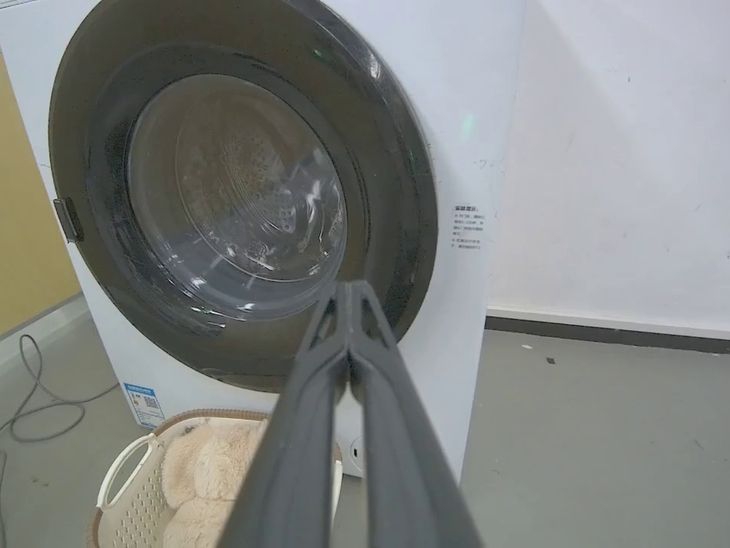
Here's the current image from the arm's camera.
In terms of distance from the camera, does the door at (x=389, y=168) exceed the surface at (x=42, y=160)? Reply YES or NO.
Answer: NO
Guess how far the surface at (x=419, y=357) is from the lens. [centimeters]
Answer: 47.7 cm
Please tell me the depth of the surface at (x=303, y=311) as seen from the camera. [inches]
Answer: 18.9 in
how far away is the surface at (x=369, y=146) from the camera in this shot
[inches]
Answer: 13.6 in
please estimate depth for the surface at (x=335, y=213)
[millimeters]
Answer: 456 mm
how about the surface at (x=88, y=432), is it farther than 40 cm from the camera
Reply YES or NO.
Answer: YES
